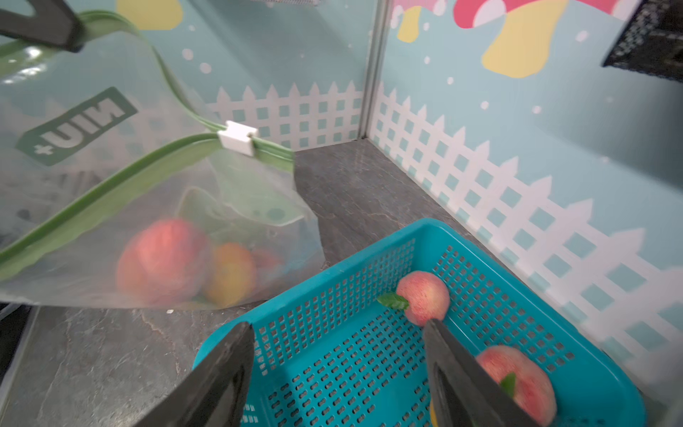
Which half of the frame is the worse place to drop a tool that must not touch the peach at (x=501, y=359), left or right? Answer: right
If the peach were knocked straight sideways toward the closer of the photo's left and right edges, which edge would it head for, right or left? Answer: right
